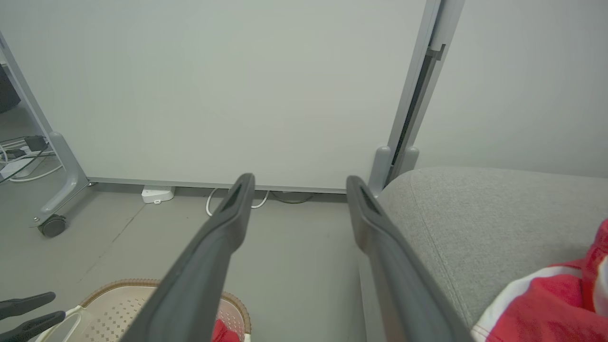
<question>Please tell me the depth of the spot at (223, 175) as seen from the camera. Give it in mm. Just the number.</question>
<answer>720</answer>
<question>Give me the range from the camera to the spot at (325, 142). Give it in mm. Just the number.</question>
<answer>644</answer>
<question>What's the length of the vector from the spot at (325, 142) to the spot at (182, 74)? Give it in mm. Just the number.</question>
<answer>393</answer>
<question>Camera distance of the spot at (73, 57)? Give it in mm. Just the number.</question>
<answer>522</answer>
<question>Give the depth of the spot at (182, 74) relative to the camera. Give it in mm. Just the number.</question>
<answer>544</answer>
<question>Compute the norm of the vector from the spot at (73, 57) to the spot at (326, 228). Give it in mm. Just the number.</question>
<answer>785</answer>
